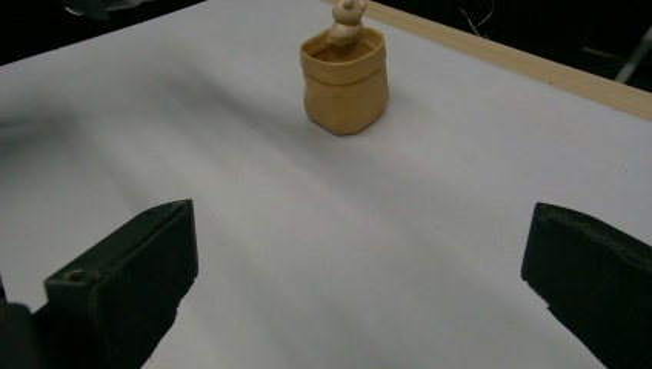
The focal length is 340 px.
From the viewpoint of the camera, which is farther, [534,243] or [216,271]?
[216,271]

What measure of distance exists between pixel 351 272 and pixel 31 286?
23.1cm

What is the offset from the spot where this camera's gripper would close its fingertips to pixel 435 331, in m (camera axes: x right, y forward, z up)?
(0.058, 0.089, -0.083)

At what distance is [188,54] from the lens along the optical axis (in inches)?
18.10

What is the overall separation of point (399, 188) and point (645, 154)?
217 millimetres

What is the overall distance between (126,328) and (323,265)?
7.10 inches

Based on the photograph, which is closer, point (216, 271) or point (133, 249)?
point (133, 249)

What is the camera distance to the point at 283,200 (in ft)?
0.911

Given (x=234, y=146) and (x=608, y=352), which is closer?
(x=608, y=352)

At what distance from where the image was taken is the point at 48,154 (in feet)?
1.103

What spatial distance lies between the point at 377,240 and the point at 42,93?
45.7 centimetres

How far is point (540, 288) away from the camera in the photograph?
8.3 centimetres

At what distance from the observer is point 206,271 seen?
238mm

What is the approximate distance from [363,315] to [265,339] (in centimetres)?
6.3

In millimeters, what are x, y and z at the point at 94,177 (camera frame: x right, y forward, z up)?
(-216, 310, 6)

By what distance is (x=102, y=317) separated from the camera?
0.183 feet

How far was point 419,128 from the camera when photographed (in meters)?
0.328

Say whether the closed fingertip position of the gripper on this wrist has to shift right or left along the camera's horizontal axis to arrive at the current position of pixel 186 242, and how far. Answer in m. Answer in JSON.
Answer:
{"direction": "left", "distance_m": 0.043}

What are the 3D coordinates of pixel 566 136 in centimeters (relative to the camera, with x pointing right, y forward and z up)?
(22.5, 30.9, 4.5)

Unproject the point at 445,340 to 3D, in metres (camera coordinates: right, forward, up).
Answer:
(0.071, 0.198, -0.093)

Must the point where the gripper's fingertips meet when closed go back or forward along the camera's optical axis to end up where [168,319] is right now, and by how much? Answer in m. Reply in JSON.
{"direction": "back", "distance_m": 0.038}

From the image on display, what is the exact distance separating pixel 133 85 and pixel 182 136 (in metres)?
0.140

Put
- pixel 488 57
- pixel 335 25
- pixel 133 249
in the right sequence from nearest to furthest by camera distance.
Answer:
pixel 133 249, pixel 335 25, pixel 488 57

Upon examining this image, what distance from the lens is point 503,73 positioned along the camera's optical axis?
385mm

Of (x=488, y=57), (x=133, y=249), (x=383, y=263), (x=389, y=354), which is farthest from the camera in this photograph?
(x=488, y=57)

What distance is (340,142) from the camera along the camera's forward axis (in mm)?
321

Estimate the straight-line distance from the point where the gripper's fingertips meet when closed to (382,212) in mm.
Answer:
155
